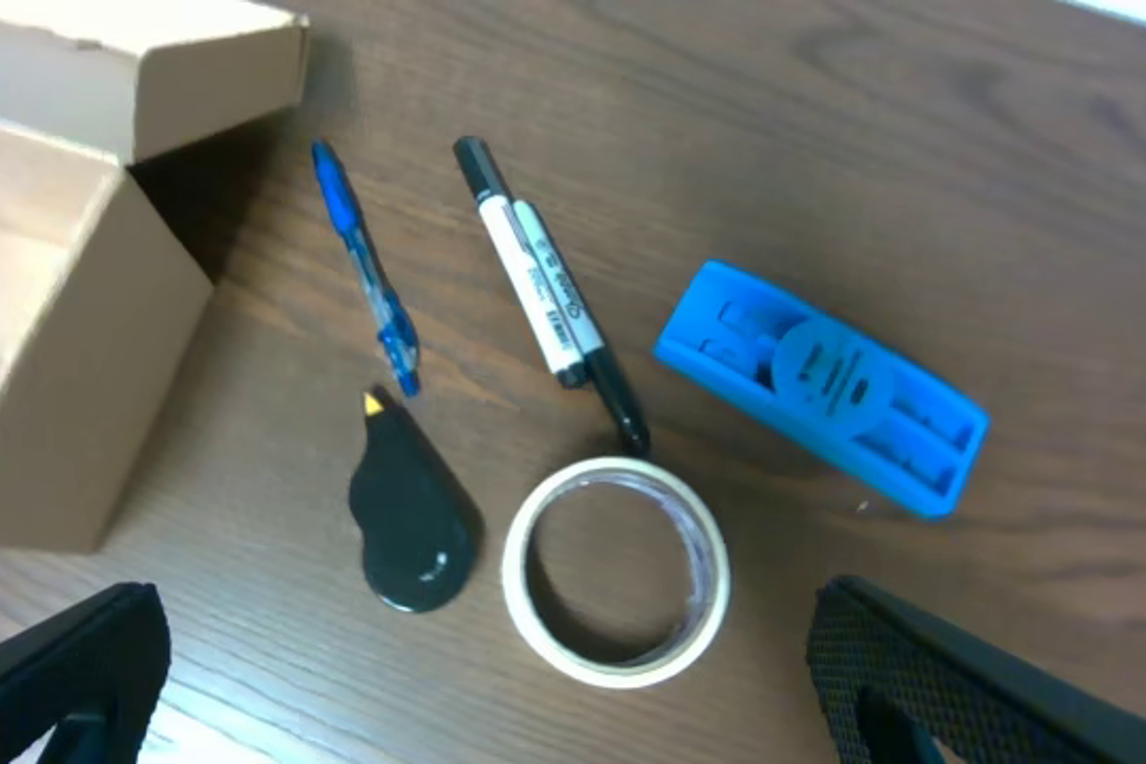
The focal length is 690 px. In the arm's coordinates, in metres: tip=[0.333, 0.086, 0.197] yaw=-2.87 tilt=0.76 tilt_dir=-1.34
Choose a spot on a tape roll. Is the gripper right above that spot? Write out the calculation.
Tape roll: at (616, 470)
Where the gripper would land: (464, 622)
Offset right in the picture ≈ 0.063 m
Offset up in the picture ≈ 0.061 m
Picture right, in the arm's axes = (cos(yaw), sin(yaw)) = (cos(-2.87), sin(-2.87)) = (-0.963, -0.268)
Picture up, in the arm's axes = (-sin(yaw), cos(yaw)) = (0.268, -0.963)
Move = offset right * picture right + offset up * picture up = 0.063 * (-0.963, -0.268) + 0.061 * (0.268, -0.963) = (-0.044, -0.076) m
New position = tip + move = (0.333, 0.086) + (-0.044, -0.076) = (0.289, 0.010) m
Distance to move = sqrt((-0.044)^2 + (-0.076)^2) = 0.088 m
Lined up (within 0.02 m)? 0.088 >= 0.02, so no
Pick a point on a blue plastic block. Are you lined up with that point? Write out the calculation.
Blue plastic block: at (767, 351)
Where the gripper would land: (464, 622)
Offset right in the picture ≈ 0.134 m
Offset up in the picture ≈ 0.115 m
Picture right, in the arm's axes = (cos(yaw), sin(yaw)) = (cos(-2.87), sin(-2.87)) = (-0.963, -0.268)
Picture up, in the arm's axes = (-sin(yaw), cos(yaw)) = (0.268, -0.963)
Move = offset right * picture right + offset up * picture up = 0.134 * (-0.963, -0.268) + 0.115 * (0.268, -0.963) = (-0.098, -0.147) m
New position = tip + move = (0.333, 0.086) + (-0.098, -0.147) = (0.235, -0.061) m
Distance to move = sqrt((-0.098)^2 + (-0.147)^2) = 0.177 m
Lined up (within 0.02 m)? 0.177 >= 0.02, so no
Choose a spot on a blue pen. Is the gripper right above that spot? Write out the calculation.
Blue pen: at (397, 340)
Where the gripper would land: (464, 622)
Offset right in the picture ≈ -0.032 m
Offset up in the picture ≈ 0.123 m
Picture right, in the arm's axes = (cos(yaw), sin(yaw)) = (cos(-2.87), sin(-2.87)) = (-0.963, -0.268)
Picture up, in the arm's axes = (-sin(yaw), cos(yaw)) = (0.268, -0.963)
Move = offset right * picture right + offset up * picture up = -0.032 * (-0.963, -0.268) + 0.123 * (0.268, -0.963) = (0.064, -0.110) m
New position = tip + move = (0.333, 0.086) + (0.064, -0.110) = (0.397, -0.024) m
Distance to move = sqrt(0.064^2 + (-0.110)^2) = 0.127 m
Lined up (within 0.02 m)? 0.127 >= 0.02, so no
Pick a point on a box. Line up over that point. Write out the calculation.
Box: at (7, 285)
Where the gripper would land: (464, 622)
Offset right in the picture ≈ -0.222 m
Offset up in the picture ≈ 0.151 m
Picture right, in the arm's axes = (cos(yaw), sin(yaw)) = (cos(-2.87), sin(-2.87)) = (-0.963, -0.268)
Picture up, in the arm's axes = (-sin(yaw), cos(yaw)) = (0.268, -0.963)
Move = offset right * picture right + offset up * picture up = -0.222 * (-0.963, -0.268) + 0.151 * (0.268, -0.963) = (0.254, -0.086) m
New position = tip + move = (0.333, 0.086) + (0.254, -0.086) = (0.587, 0.000) m
Distance to move = sqrt(0.254^2 + (-0.086)^2) = 0.268 m
Lined up to begin with (within 0.02 m)? 0.268 >= 0.02, so no
